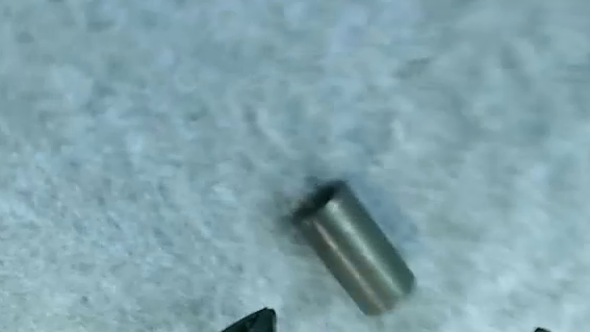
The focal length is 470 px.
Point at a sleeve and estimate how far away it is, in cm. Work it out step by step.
Pixel: (355, 245)
Opposite edges: (311, 193), (397, 303)
Apparent span = √((397 - 311)² + (303 - 193)²) = 140 px
Physical span ≈ 3.8 cm
Distance from the camera = focal length · physical span / apparent span = 470 · 3.8 / 140 = 12.8 cm
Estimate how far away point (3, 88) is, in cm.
12.0
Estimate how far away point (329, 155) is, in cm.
12.5
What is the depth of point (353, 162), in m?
0.126
